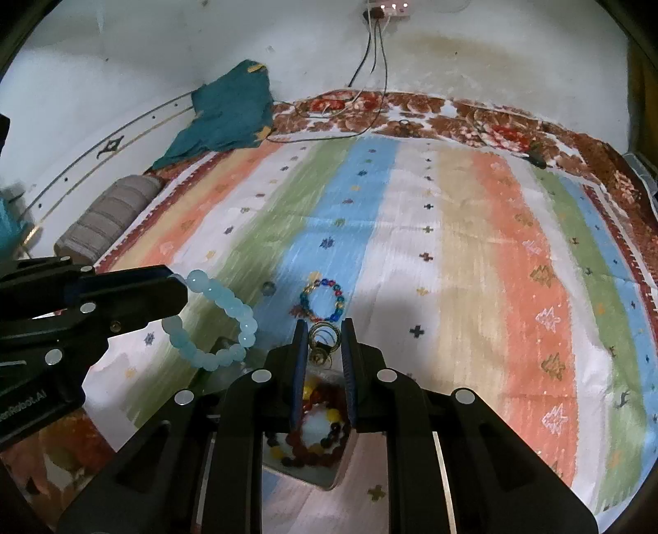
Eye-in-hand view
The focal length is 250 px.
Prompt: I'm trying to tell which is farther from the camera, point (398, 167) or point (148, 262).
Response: point (398, 167)

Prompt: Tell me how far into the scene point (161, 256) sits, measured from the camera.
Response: 40.6 cm

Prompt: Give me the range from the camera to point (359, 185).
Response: 47.4 cm

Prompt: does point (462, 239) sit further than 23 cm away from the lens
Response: yes

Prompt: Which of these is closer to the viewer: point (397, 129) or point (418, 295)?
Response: point (418, 295)

